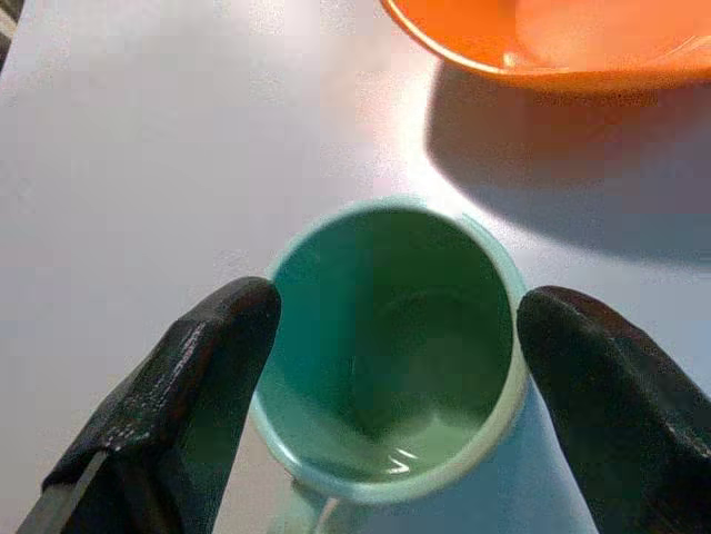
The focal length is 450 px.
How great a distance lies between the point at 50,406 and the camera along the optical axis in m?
0.28

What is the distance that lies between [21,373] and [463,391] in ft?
0.97

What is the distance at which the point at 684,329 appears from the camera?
16.6 centimetres

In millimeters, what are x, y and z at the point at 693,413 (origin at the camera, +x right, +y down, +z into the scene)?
(45, 19, 60)

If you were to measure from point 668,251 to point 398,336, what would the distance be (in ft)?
0.37

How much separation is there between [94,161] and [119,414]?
0.36 meters

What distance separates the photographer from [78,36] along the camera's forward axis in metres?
0.44

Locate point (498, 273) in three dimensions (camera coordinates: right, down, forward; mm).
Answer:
(38, 1, 124)

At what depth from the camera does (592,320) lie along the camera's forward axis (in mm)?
78

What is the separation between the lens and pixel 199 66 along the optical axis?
1.127 ft

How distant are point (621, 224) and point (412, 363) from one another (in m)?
0.10

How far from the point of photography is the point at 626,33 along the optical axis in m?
0.21

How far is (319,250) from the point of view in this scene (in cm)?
15.2

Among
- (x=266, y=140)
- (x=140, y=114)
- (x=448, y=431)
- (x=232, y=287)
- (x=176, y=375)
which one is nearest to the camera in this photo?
(x=176, y=375)

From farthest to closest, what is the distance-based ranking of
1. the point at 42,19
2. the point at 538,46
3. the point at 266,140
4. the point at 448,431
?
the point at 42,19 > the point at 266,140 > the point at 538,46 > the point at 448,431

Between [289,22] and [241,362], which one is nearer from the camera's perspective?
[241,362]

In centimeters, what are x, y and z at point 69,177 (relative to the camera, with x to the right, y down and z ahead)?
(-23.3, -7.4, 36.2)

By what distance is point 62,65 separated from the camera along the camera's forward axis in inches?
17.10

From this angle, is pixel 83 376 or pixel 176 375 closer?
pixel 176 375

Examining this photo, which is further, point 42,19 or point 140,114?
point 42,19

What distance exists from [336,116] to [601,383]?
0.23 m

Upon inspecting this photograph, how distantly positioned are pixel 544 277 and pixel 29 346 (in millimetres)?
330

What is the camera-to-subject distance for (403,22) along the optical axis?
188 millimetres
